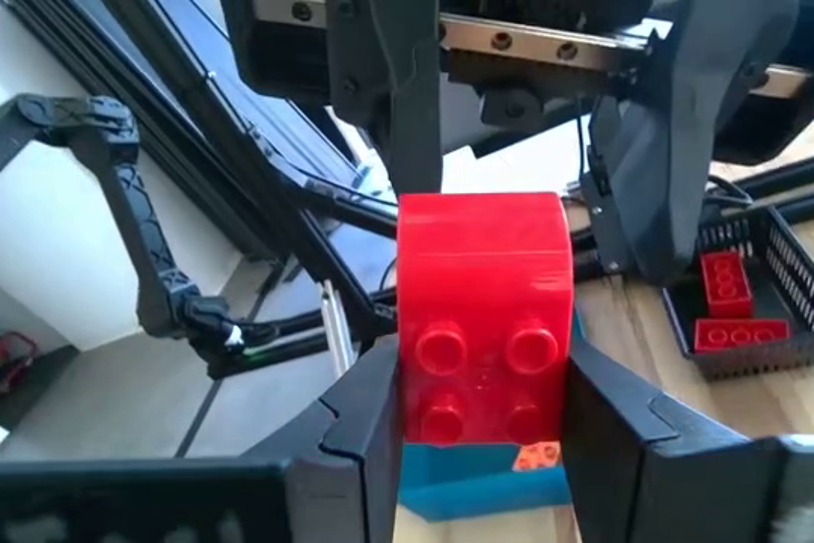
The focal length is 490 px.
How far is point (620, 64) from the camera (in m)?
0.145
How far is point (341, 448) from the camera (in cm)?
6.0
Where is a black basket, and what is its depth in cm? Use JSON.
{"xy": [795, 294], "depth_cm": 40.3}
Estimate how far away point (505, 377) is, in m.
0.092
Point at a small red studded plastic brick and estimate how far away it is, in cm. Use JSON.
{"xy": [486, 287], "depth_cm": 8.7}
